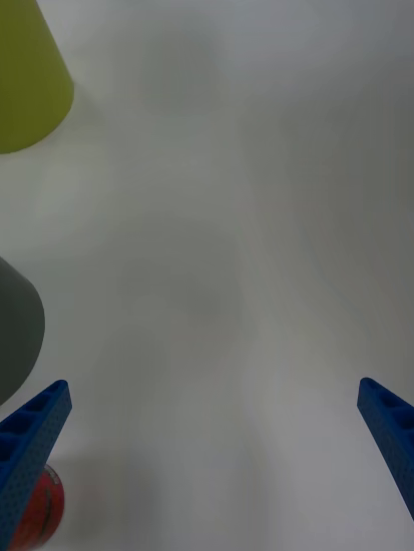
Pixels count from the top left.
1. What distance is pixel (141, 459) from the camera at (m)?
0.324 m
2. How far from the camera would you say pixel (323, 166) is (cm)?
41.0 cm
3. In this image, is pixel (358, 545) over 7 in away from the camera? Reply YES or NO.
YES
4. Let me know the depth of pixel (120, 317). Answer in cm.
37.7 cm
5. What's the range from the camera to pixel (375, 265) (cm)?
36.1 cm
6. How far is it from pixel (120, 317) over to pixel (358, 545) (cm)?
26.7 cm
